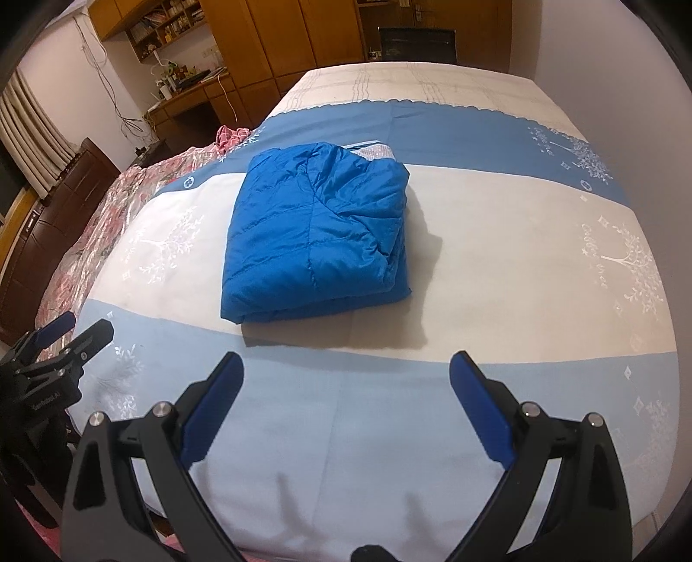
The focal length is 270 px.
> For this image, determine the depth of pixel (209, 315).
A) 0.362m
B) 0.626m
A) 0.362m
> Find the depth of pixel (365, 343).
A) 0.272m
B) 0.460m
A) 0.272m
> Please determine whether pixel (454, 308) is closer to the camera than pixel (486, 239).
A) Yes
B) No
A) Yes
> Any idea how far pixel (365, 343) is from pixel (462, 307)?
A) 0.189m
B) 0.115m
B) 0.115m
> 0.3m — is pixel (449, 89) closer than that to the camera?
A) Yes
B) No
B) No
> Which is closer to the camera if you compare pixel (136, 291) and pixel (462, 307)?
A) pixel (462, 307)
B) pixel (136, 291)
A) pixel (462, 307)
